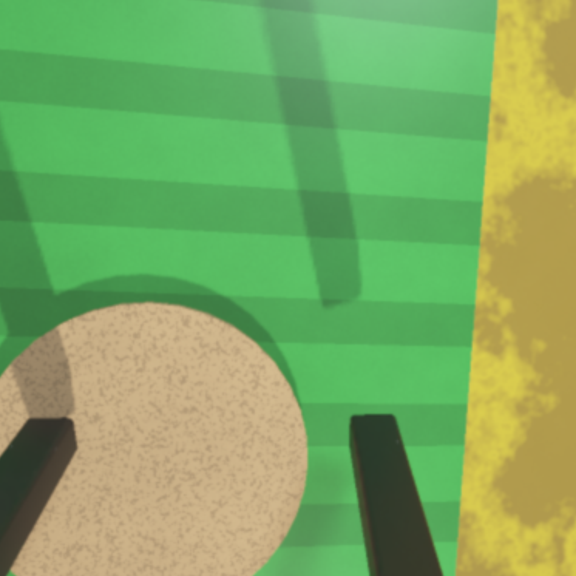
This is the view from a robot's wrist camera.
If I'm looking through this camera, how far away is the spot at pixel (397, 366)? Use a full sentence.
By my estimate, the spot at pixel (397, 366) is 7.0 inches from the camera.
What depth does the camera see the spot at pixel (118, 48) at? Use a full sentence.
Along the camera's viewing axis, the spot at pixel (118, 48) is 6.3 inches out.
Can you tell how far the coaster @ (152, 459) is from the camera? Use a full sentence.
The range from the camera to the coaster @ (152, 459) is 6.6 inches.
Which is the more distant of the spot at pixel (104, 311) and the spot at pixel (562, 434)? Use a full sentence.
When the spot at pixel (104, 311) and the spot at pixel (562, 434) are compared by camera distance, the farther is the spot at pixel (562, 434).
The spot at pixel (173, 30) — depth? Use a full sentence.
The spot at pixel (173, 30) appears at a camera distance of 6.4 inches.
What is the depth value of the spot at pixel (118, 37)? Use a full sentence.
The camera sees the spot at pixel (118, 37) at a depth of 6.3 inches.
